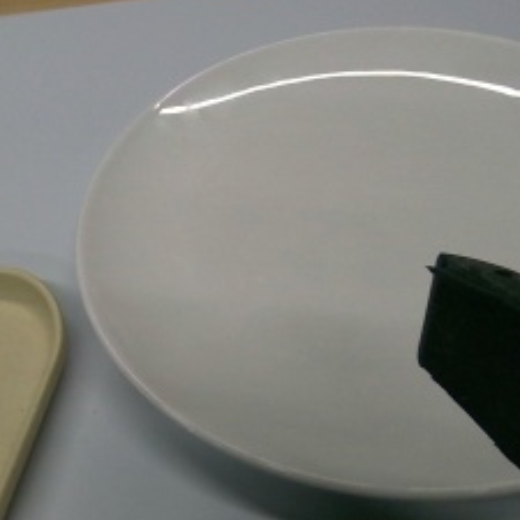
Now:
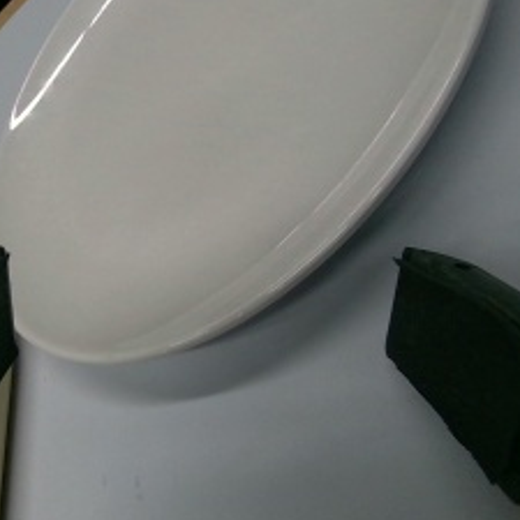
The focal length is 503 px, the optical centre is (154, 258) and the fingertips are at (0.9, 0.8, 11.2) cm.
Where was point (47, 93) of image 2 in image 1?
[217, 106]
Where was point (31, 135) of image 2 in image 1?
[173, 132]
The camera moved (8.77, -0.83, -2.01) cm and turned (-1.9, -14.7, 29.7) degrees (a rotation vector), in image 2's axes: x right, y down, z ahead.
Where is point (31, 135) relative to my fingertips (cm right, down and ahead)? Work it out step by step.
In image 1: (173, 132)
Lens distortion: small
Without the rotation = (173, 132) rotated by (1.9, 14.7, -29.7) degrees = (228, 85)
Parallax in x = 228 - 31 = 197 px
Pixels from centre = 228 - 154 = 74 px
Depth = (focal length * move right - pixels from centre * move ahead) / parallax = (503 * 8.77 - 74 * (-2.01)) / 197 = (4411.31 - (-148.74)) / 197 = 4560.05 / 197 = 23.1 cm
Right of the camera = (x - centre x) * depth / focal length = (31 - 154) * 23.1 / 503 = -5.6 cm
Down from the camera = (y - centre y) * depth / focal length = (135 - 258) * 23.1 / 503 = -5.6 cm
From the fingertips = (right, down, depth) - fingertips = (-5.6, -5.6, 23.1) - (0.9, 0.8, 11.2) = (-6.5, -6.4, 11.9) cm
Would the fingertips close on that exact spot? no
